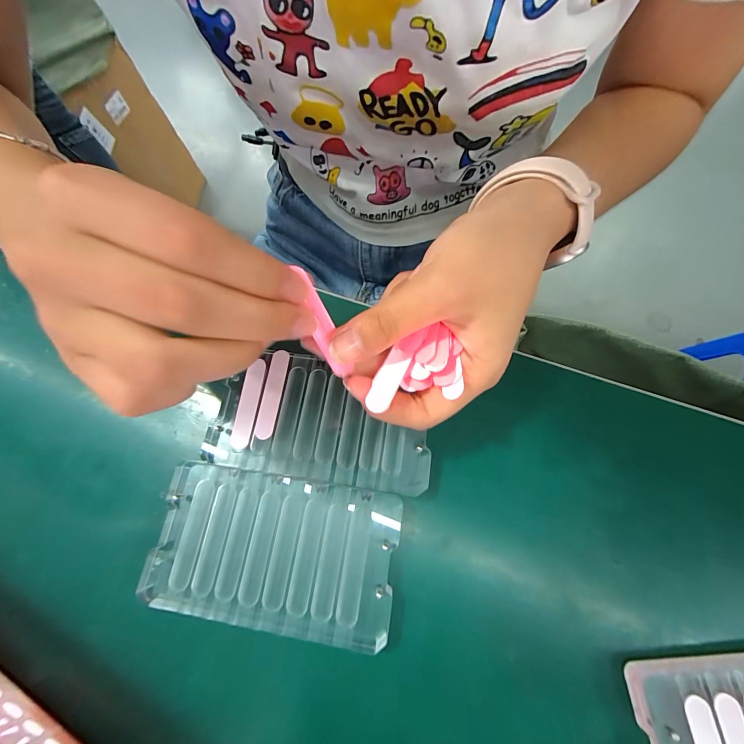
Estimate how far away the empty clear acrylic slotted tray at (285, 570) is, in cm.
16.8
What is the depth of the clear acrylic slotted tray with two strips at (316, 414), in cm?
18.1
